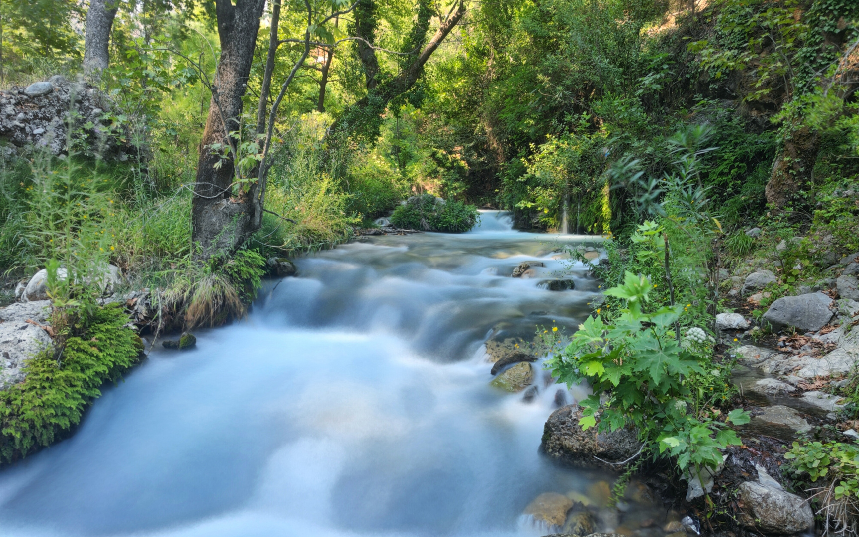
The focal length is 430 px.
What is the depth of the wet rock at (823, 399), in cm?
303.7
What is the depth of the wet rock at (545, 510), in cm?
278.5
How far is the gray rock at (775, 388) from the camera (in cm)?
332.2
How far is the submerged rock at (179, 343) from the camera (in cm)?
464.5
